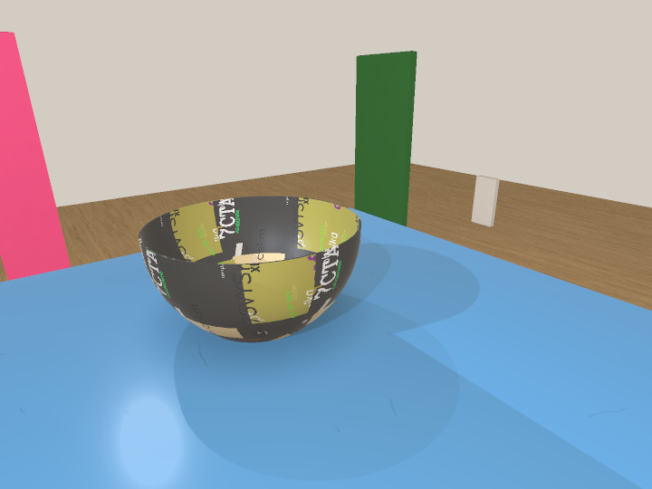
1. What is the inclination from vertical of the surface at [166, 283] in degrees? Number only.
11
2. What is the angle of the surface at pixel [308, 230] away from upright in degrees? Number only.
16
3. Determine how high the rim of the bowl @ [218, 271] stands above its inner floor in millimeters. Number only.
77
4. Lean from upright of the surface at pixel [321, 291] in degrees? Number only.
16
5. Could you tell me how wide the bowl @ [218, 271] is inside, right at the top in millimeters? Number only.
164
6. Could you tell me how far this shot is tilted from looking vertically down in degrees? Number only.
69
